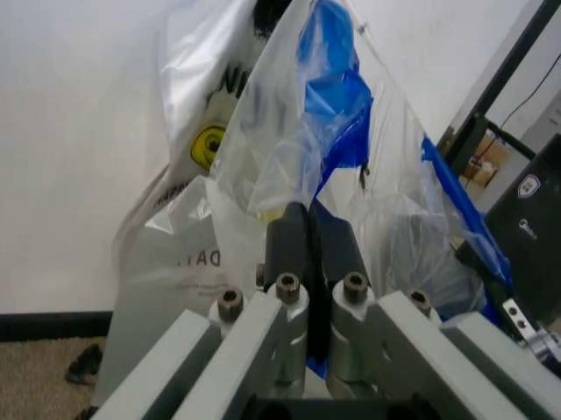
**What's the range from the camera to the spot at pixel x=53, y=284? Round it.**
~47 centimeters

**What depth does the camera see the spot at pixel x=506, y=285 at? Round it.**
~28 centimeters

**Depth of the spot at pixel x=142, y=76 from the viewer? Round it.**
~37 centimeters

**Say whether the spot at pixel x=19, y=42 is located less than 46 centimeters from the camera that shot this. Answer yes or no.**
yes

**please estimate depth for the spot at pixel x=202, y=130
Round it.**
~41 centimeters

